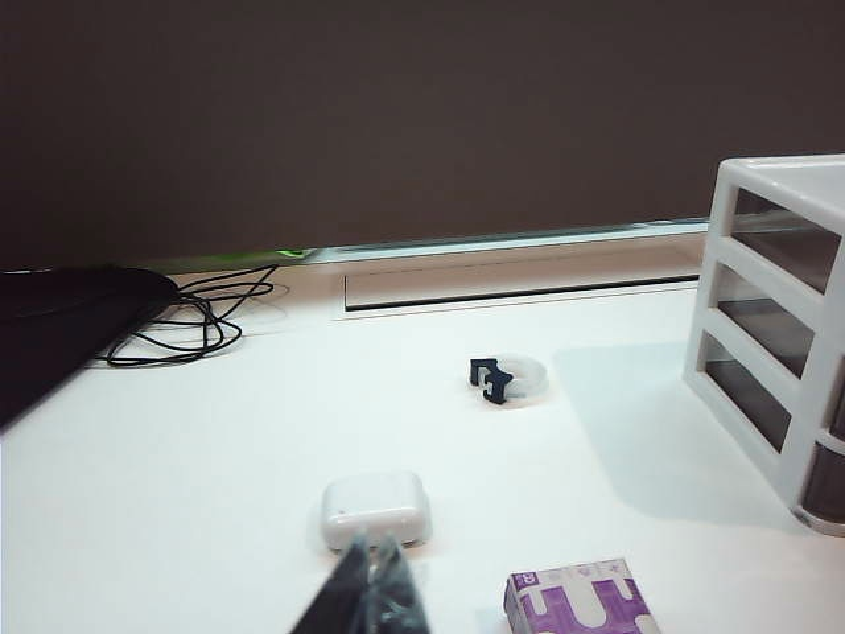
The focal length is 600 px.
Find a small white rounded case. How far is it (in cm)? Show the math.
Position in the image: (375, 510)
Edge pixels: (320, 515), (429, 505)
Apparent size = sqrt((429 - 320)^2 + (515 - 505)^2) = 109 px
Actual size: about 5.8 cm
Depth = focal length * actual size / apparent size = 600 * 5.8 / 109 = 31.9 cm
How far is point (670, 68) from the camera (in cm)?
63.1
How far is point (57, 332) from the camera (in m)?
0.515
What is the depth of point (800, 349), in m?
0.316
